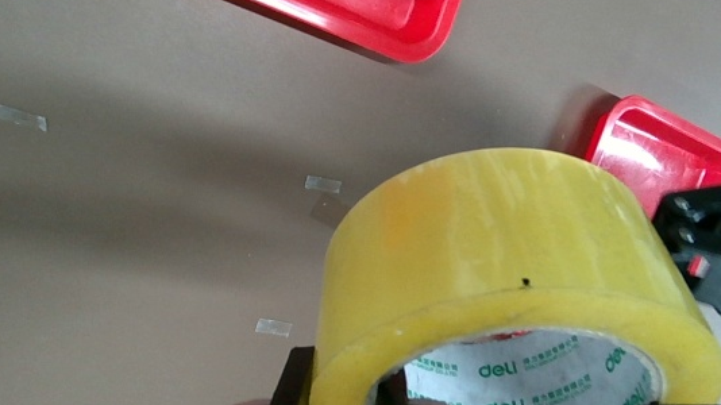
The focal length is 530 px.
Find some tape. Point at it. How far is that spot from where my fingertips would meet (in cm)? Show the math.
Where the fingertips would meet: at (346, 377), depth ≈ 16.4 cm
Tape: at (508, 276), depth ≈ 10.9 cm
Forward = object depth - fingertip depth = 10.9 - 16.4 = -5.5 cm
Right of the fingertips ≈ 3.7 cm
Down from the fingertips ≈ -4.2 cm
Straight-line distance = √(forward² + right² + down²) = √((-5.5)² + 3.7² + (-4.2)²) = 7.8 cm
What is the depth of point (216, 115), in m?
0.384
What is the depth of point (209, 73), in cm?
37.3
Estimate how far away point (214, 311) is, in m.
0.426
